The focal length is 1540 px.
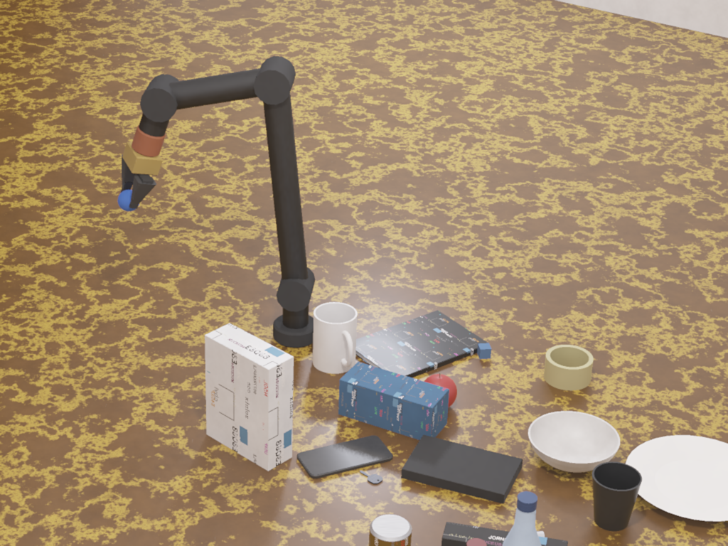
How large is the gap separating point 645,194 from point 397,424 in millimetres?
1241

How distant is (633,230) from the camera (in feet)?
11.808

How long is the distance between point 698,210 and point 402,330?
962 millimetres

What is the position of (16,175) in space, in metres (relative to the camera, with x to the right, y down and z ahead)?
(-0.847, -0.237, 3.749)

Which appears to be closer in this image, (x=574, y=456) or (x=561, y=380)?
(x=574, y=456)

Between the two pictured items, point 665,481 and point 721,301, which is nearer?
point 665,481

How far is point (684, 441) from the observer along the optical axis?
2807 mm

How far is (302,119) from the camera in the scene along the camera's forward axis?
13.530 ft

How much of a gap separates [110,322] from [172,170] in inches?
29.48

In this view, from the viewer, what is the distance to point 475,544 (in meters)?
2.324

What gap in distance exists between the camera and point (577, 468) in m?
2.693

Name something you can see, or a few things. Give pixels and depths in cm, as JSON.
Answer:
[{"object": "box", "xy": [249, 396], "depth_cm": 267.4}, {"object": "phone", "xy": [344, 456], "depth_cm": 274.3}]

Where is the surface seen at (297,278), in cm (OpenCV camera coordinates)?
(-13.1, 1.0, 302.5)

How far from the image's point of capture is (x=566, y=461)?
2.684m

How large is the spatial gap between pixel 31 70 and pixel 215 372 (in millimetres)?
1941

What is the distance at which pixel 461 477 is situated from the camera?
267.9 centimetres

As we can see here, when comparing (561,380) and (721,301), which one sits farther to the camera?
(721,301)

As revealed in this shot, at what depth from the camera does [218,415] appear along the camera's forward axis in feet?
9.044
